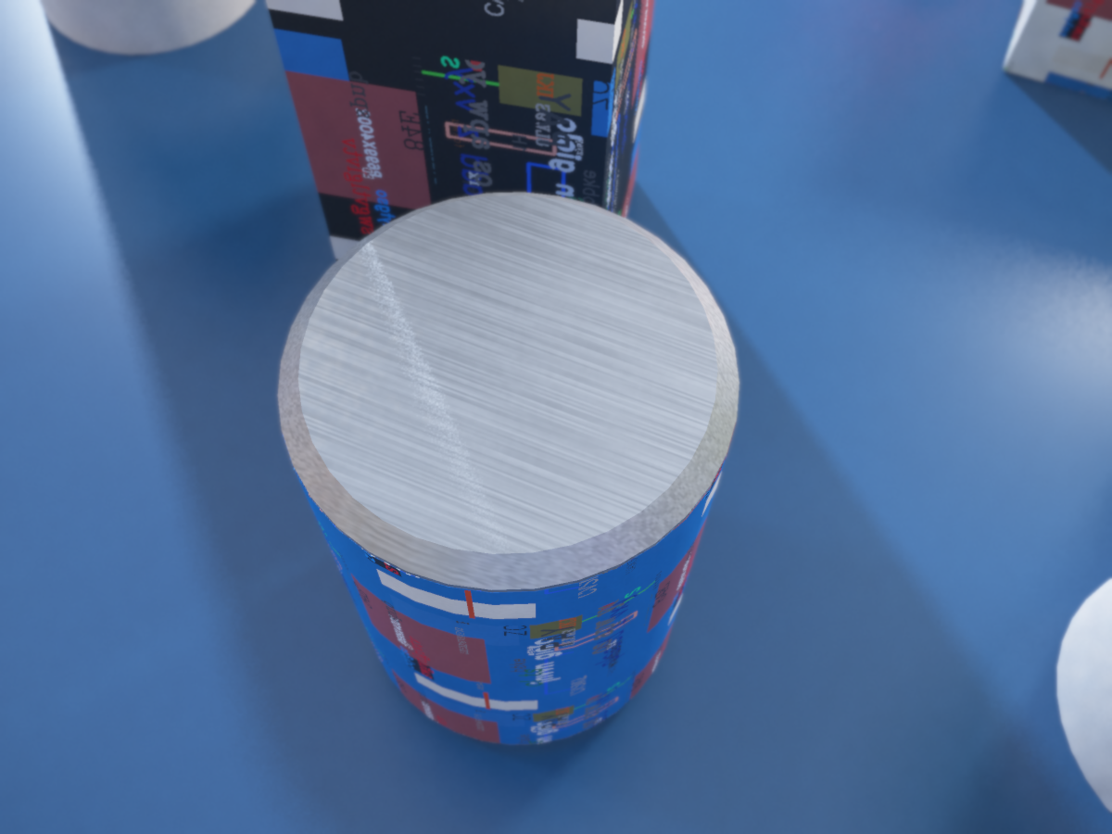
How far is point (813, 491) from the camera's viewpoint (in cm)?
28.8

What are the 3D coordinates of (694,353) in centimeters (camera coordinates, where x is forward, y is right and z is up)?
(17.8, 2.2, 1.0)

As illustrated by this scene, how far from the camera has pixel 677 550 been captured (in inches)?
7.14

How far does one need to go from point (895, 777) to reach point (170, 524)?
184mm

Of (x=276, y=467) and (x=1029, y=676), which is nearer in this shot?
(x=1029, y=676)

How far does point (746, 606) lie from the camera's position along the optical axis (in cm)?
27.3

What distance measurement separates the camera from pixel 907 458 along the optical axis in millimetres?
292

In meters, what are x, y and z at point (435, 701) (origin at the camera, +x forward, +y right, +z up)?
(0.234, -0.025, -0.059)

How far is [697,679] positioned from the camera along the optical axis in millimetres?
264

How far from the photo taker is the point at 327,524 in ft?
0.571

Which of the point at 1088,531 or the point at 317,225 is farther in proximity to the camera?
the point at 317,225

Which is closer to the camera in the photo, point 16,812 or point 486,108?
point 486,108

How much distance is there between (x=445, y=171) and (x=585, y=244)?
0.067m

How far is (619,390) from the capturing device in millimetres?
174

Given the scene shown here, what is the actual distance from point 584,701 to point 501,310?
0.090 metres

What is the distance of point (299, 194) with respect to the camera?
333 millimetres
